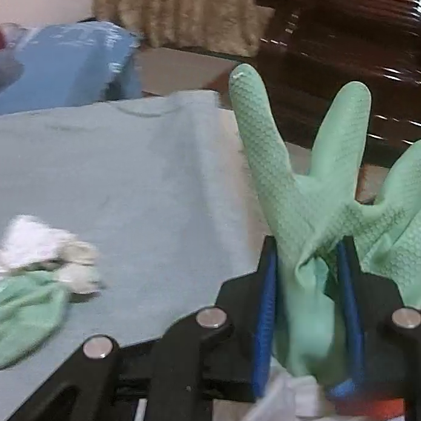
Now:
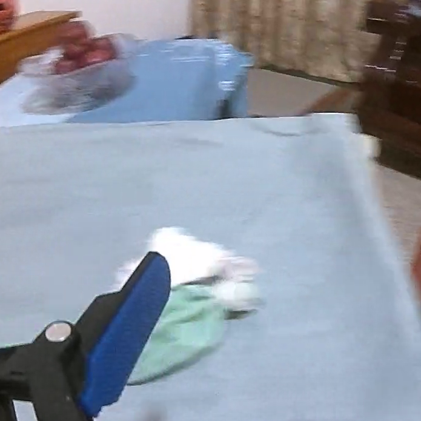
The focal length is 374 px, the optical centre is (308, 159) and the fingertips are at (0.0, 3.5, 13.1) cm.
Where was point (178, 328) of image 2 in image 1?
[27, 310]
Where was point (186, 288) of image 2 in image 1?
[35, 273]
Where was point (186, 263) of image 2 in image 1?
[29, 249]
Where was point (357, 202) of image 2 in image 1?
[203, 181]
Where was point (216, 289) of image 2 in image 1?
[61, 273]
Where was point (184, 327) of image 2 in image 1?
[32, 309]
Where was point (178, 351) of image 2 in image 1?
[28, 332]
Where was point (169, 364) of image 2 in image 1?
[23, 346]
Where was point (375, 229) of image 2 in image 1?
[215, 208]
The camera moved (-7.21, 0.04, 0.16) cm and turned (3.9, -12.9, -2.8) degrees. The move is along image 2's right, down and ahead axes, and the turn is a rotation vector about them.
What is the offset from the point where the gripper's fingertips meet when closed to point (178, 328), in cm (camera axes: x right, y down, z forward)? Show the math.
Same point in image 1: (27, 310)
Lens distortion: too large to triangulate
Depth: about 22.6 cm
Right of the camera: about -8.8 cm
Down from the camera: about 11.6 cm
Offset = (right, down, depth) - fingertips = (-8.8, 11.6, 22.6) - (0.0, 3.5, 13.1) = (-8.8, 8.1, 9.5) cm
Between the fingers? no
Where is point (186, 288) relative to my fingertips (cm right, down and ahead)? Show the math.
Same point in image 1: (35, 273)
Lens distortion: too large to triangulate
Depth: about 25.4 cm
Right of the camera: about -9.0 cm
Down from the camera: about 9.6 cm
Offset = (right, down, depth) - fingertips = (-9.0, 9.6, 25.4) - (0.0, 3.5, 13.1) = (-9.0, 6.1, 12.3) cm
Between the fingers? no
